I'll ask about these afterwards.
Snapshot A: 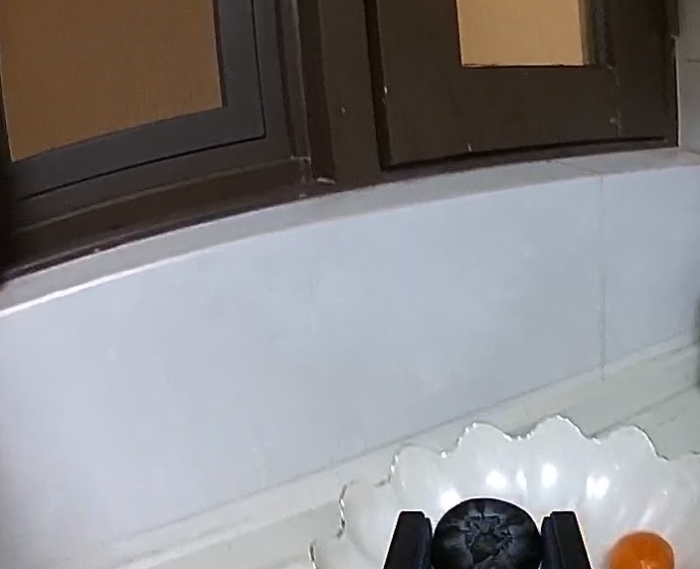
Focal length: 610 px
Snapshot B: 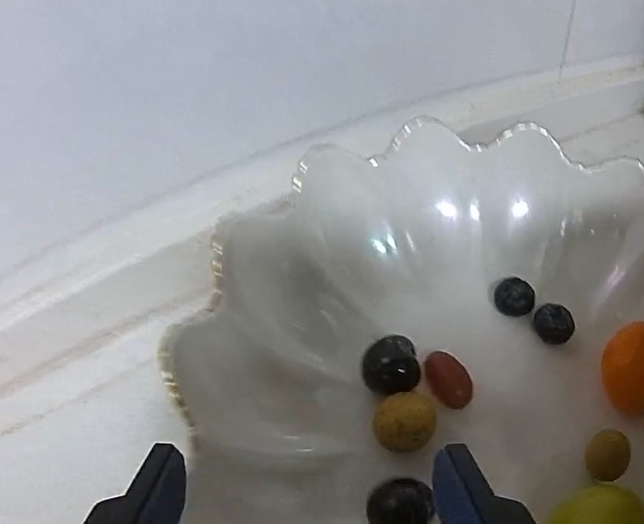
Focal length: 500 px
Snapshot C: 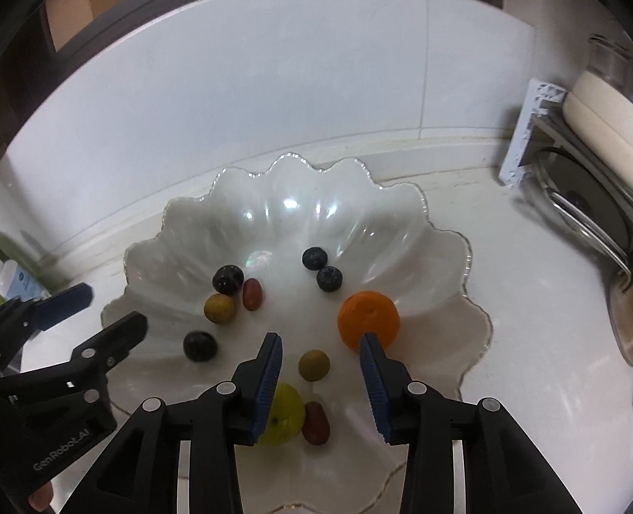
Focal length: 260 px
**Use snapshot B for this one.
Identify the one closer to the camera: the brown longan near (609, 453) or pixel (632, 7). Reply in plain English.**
Between the brown longan near (609, 453) and pixel (632, 7), the one closer to the camera is the brown longan near (609, 453).

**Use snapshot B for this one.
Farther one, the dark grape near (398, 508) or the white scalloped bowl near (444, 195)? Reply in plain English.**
When the dark grape near (398, 508) and the white scalloped bowl near (444, 195) are compared by camera distance, the farther is the white scalloped bowl.

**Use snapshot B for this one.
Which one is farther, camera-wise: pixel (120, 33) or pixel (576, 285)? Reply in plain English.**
From the camera's viewpoint, the farther of pixel (120, 33) and pixel (576, 285) is pixel (576, 285).

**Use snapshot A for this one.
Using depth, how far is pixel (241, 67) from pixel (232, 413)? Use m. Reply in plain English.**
The distance of pixel (241, 67) from pixel (232, 413) is about 0.29 m.

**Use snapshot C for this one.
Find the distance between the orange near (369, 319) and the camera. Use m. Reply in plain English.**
Seen from the camera, the orange near (369, 319) lies at a depth of 0.17 m.

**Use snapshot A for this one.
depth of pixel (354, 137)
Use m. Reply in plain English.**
In camera coordinates, pixel (354, 137) has a depth of 0.48 m.

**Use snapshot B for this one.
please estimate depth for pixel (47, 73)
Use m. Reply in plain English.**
Pixel (47, 73) appears at a camera distance of 0.18 m.

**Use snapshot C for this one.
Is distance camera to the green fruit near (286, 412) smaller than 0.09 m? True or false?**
False

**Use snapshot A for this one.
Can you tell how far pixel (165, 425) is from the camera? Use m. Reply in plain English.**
Pixel (165, 425) has a depth from the camera of 0.40 m.

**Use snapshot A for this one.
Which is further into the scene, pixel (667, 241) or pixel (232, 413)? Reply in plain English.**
For pixel (667, 241) versus pixel (232, 413), the deeper object is pixel (667, 241).

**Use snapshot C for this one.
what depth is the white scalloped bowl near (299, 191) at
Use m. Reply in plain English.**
The range from the camera to the white scalloped bowl near (299, 191) is 0.24 m.

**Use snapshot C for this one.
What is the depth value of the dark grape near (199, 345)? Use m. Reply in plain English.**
The z-distance from the camera to the dark grape near (199, 345) is 0.18 m.

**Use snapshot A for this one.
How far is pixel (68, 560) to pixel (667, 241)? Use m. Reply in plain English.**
The Euclidean distance from pixel (68, 560) to pixel (667, 241) measures 0.60 m.

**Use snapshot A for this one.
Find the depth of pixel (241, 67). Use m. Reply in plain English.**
The scene depth at pixel (241, 67) is 0.51 m.

